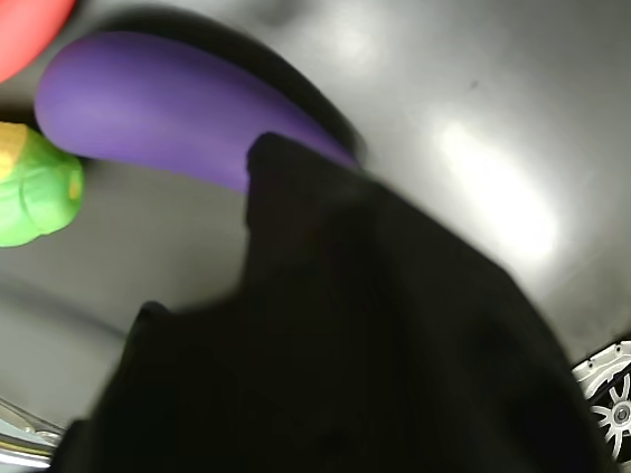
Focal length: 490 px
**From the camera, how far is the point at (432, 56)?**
Somewhere near 15.0 cm.

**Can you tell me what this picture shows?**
A dark, blurry gripper reaches over a shiny grey surface where a purple toy eggplant lies near a green and yellow toy and part of something red.

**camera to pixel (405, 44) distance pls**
Roughly 14.7 cm from the viewpoint.

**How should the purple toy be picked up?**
Grip it gently around the middle, across its narrower width, since its smooth, curved surface could slip or roll.

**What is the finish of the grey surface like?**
Smooth and shiny, with bright reflections

